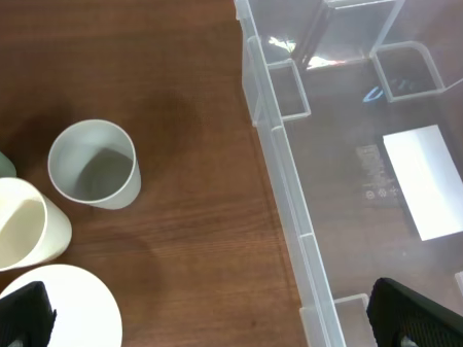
Would the NumPy slice img[:, img.shape[1] // 2:] include the cup?
A) no
B) yes
A
Would turning the camera to the left make the cup drift toward the edge of the frame?
A) yes
B) no
B
